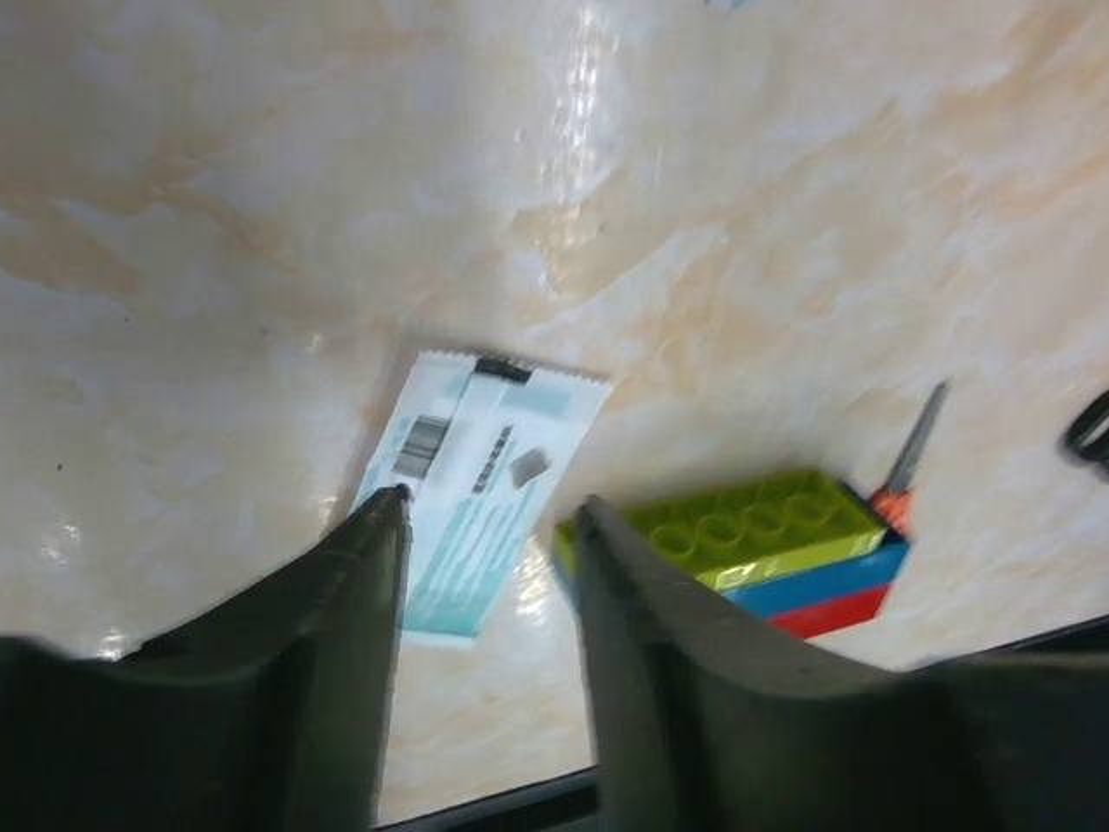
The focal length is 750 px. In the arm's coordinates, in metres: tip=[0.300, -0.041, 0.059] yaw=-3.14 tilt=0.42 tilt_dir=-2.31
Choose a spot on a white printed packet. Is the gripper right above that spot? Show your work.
White printed packet: at (494, 415)
Where the gripper would land: (429, 397)
Error right in the image ≈ 0.018 m
Error up in the image ≈ -0.009 m
Image right, in the arm's axes = (cos(yaw), sin(yaw)) = (cos(-3.14), sin(-3.14)) = (-1.000, -0.002)
Image up, in the arm's axes = (-sin(yaw), cos(yaw)) = (0.002, -1.000)
Move = error right × image right + error up × image up = 0.018 × (-1.000, -0.002) + (-0.009) × (0.002, -1.000) = (-0.018, 0.009) m
Goal = tip + move = (0.300, -0.041) + (-0.018, 0.009) = (0.282, -0.032) m
Length of the move = √((-0.018)² + 0.009²) = 0.02012 m
Lined up (within 0.02 m)? 0.02012 ≥ 0.02, so no
